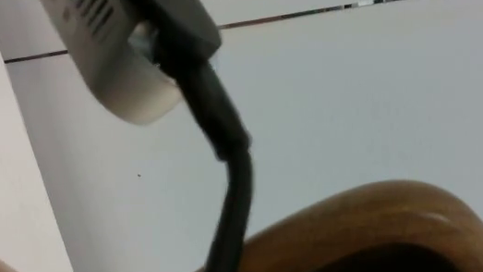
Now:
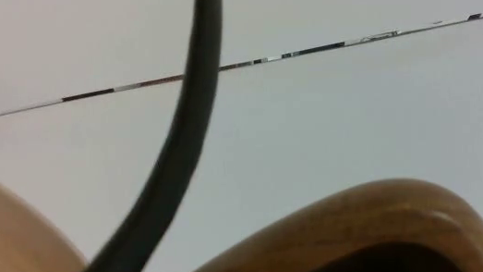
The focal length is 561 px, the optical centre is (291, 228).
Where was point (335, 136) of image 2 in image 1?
[406, 83]
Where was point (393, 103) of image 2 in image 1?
[467, 52]
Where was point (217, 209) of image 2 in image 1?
[286, 148]
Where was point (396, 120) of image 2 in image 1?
[468, 70]
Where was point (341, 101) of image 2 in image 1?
[414, 48]
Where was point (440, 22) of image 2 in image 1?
out of view
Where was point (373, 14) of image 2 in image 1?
out of view
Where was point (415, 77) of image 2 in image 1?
out of view
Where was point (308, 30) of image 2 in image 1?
out of view
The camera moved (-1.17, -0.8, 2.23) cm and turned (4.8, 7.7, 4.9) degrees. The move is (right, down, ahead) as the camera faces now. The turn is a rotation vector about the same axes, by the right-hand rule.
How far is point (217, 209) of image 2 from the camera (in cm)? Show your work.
In image 1: (286, 148)
Lens distortion: small
With the camera's turn undone = (286, 148) rotated by (-4.8, -7.7, -4.9) degrees = (206, 199)
Parallax in x = 206 - 217 = -11 px
Pixels from centre = 206 - 291 = -85 px
Depth = (focal length * move right - pixels from centre * move ahead) / parallax = (561 * (-1.17) - (-85) * 2.23) / (-11) = (-656.37 - (-189.55)) / (-11) = -466.82 / (-11) = 42.4 cm
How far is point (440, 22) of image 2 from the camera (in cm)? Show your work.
In image 1: out of view, so can't triangulate
Depth by eye: about 34.0 cm
